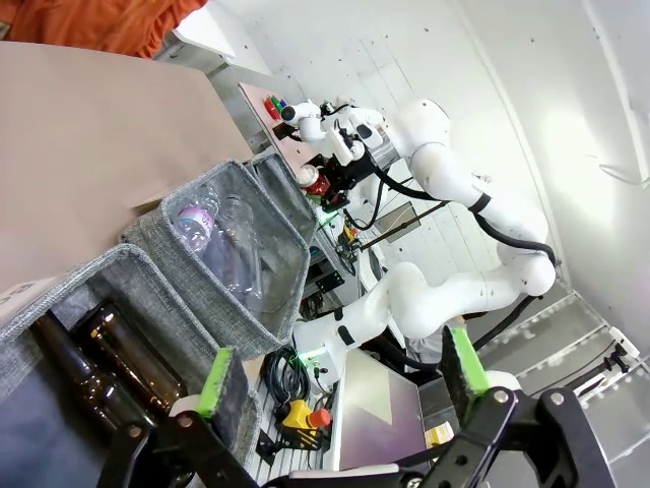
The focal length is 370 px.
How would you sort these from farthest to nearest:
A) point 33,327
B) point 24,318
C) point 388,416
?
point 388,416, point 33,327, point 24,318

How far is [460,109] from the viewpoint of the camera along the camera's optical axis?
10.367 feet

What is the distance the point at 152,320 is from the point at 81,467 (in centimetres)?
15.9

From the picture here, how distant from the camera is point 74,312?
11.06 inches

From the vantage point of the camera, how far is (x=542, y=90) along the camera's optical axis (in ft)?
7.723

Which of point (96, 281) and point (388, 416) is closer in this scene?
point (96, 281)

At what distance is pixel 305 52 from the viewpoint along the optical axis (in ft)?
10.229

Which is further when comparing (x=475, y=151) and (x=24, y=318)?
(x=475, y=151)

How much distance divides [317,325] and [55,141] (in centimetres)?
76.3

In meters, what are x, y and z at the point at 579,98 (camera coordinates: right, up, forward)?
(1.728, 1.034, 1.929)

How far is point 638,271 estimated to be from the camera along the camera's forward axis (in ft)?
6.387

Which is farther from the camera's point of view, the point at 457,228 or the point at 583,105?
the point at 457,228

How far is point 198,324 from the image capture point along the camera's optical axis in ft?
1.103

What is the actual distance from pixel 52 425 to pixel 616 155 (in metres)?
2.732

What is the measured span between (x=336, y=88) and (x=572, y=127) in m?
2.102

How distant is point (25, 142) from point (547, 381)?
3146 mm

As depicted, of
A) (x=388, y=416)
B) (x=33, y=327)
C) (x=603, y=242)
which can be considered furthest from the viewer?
(x=603, y=242)

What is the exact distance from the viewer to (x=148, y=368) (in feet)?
0.970

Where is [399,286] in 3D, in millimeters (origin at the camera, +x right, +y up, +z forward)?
(178, -85, 864)

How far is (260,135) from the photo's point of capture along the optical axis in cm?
183.9

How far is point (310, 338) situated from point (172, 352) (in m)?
0.624

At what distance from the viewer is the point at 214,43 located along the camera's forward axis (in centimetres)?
122.8

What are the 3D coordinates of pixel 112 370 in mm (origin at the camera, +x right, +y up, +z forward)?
(-185, -104, 272)
